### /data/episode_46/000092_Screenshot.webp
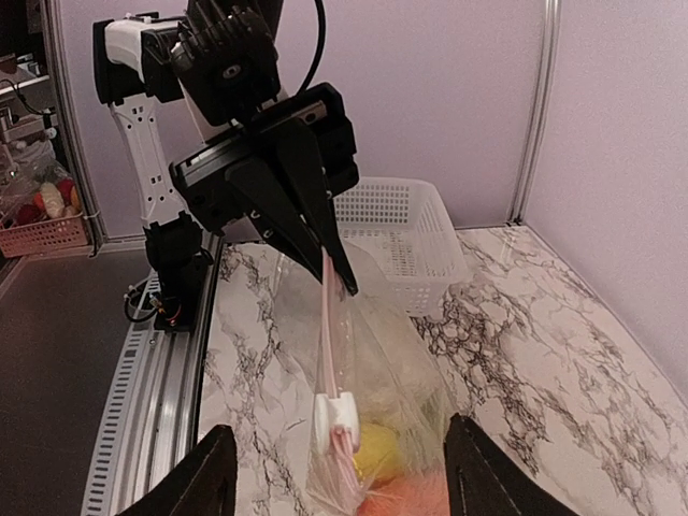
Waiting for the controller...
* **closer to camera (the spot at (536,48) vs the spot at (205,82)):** The spot at (205,82)
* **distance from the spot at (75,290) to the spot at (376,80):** 73 centimeters
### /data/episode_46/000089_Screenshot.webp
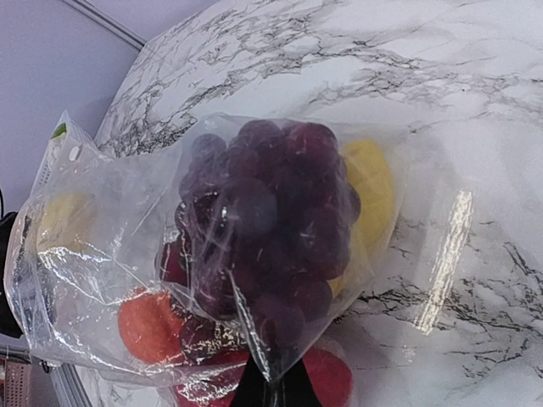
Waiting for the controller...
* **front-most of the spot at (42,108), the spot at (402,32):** The spot at (402,32)
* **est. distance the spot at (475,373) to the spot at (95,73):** 95 centimeters
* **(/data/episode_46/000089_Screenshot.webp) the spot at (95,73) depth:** 69 centimeters
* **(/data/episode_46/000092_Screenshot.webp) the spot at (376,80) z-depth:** 68 centimeters
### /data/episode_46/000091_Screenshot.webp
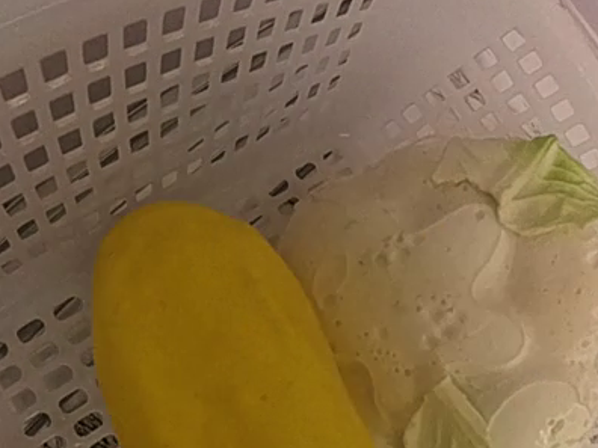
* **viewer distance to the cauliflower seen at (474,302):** 13 centimeters
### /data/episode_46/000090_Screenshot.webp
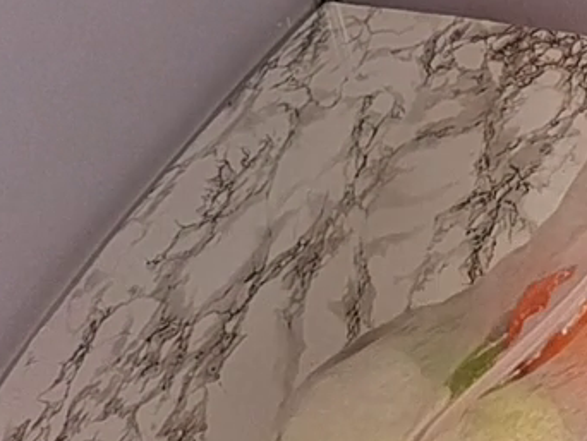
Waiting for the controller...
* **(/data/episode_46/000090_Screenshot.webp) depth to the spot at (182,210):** 63 centimeters
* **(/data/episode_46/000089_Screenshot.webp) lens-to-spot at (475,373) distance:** 10 centimeters
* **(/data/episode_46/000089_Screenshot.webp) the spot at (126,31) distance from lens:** 69 centimeters
